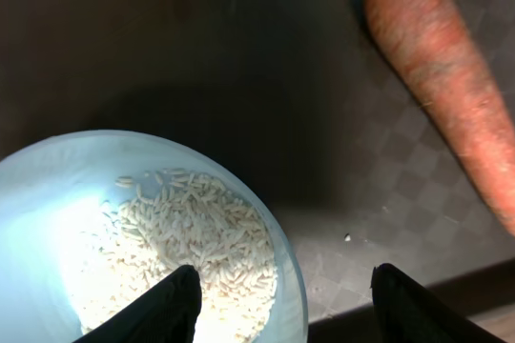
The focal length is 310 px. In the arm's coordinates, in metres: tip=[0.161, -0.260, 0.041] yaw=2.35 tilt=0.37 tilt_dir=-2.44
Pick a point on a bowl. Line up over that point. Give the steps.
Bowl: pixel (43, 191)
Where the gripper would land: (279, 248)
Gap right in the picture ≈ -0.086 m
Gap up in the picture ≈ 0.024 m
Picture right, in the arm's axes = (cos(yaw), sin(yaw)) = (cos(2.35), sin(2.35)) = (-0.703, 0.711)
Picture up, in the arm's axes = (-sin(yaw), cos(yaw)) = (-0.711, -0.703)
Move = gap right * picture right + gap up * picture up = -0.086 * (-0.703, 0.711) + 0.024 * (-0.711, -0.703) = (0.043, -0.078) m
Goal = tip + move = (0.161, -0.260) + (0.043, -0.078) = (0.204, -0.338) m
Distance to move = sqrt(0.043^2 + (-0.078)^2) = 0.089 m
Lined up already (within 0.02 m)? 0.089 >= 0.02, so no
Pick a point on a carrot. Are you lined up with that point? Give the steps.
Carrot: pixel (418, 28)
Where the gripper would land: (279, 248)
Gap right in the picture ≈ 0.048 m
Gap up in the picture ≈ 0.082 m
Picture right, in the arm's axes = (cos(yaw), sin(yaw)) = (cos(2.35), sin(2.35)) = (-0.703, 0.711)
Picture up, in the arm's axes = (-sin(yaw), cos(yaw)) = (-0.711, -0.703)
Move = gap right * picture right + gap up * picture up = 0.048 * (-0.703, 0.711) + 0.082 * (-0.711, -0.703) = (-0.092, -0.024) m
Goal = tip + move = (0.161, -0.260) + (-0.092, -0.024) = (0.069, -0.284) m
Distance to move = sqrt((-0.092)^2 + (-0.024)^2) = 0.095 m
Lined up (within 0.02 m)? 0.095 >= 0.02, so no
